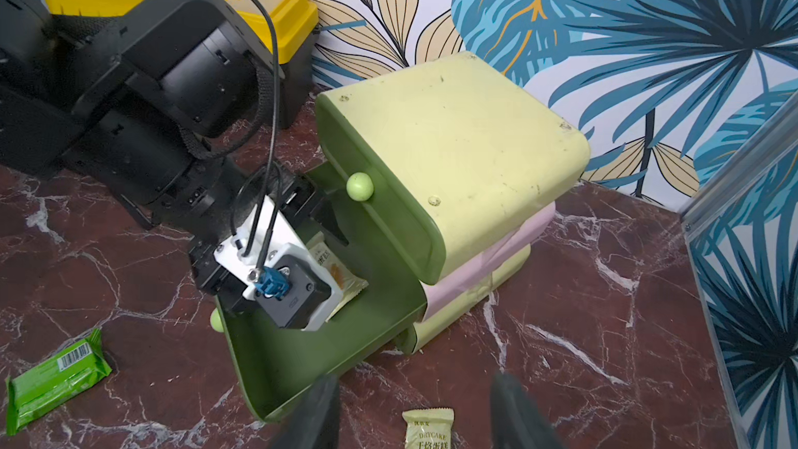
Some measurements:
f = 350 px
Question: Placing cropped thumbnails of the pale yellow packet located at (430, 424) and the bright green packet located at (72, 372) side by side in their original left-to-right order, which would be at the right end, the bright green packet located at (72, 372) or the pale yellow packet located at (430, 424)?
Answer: The pale yellow packet.

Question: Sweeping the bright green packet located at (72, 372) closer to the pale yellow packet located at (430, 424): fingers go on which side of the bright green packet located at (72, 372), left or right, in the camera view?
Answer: Left.

